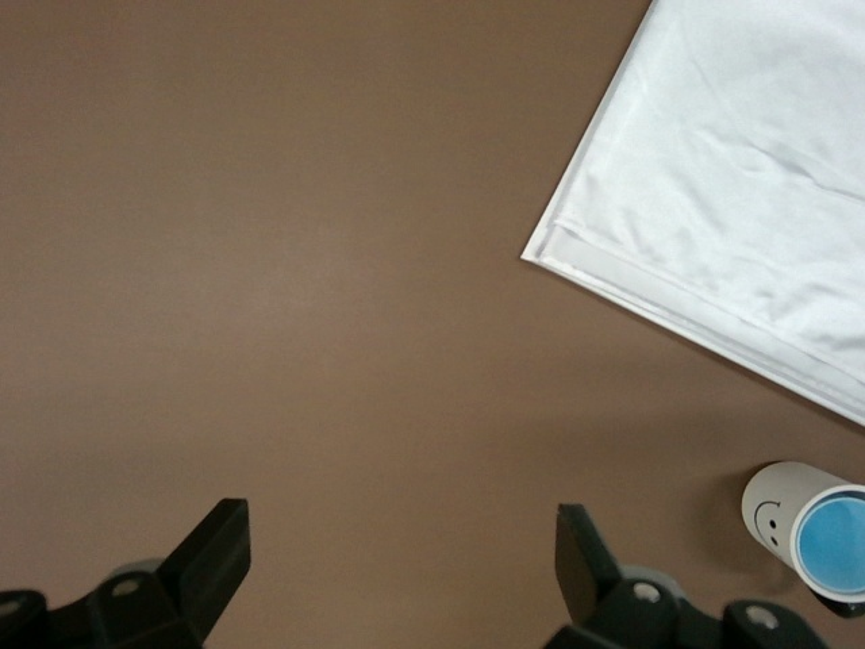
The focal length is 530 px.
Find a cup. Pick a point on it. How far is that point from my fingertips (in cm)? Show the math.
Where the fingertips would meet: at (403, 528), depth ≈ 16.4 cm
Cup: at (803, 513), depth ≈ 42.2 cm
Forward = object depth - fingertip depth = 42.2 - 16.4 = 25.8 cm
Right of the fingertips ≈ 30.8 cm
Down from the fingertips ≈ 8.6 cm
Straight-line distance = √(forward² + right² + down²) = √(25.8² + 30.8² + 8.6²) = 41.1 cm
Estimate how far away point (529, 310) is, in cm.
50.8
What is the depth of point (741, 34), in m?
0.488
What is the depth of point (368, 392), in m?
0.517
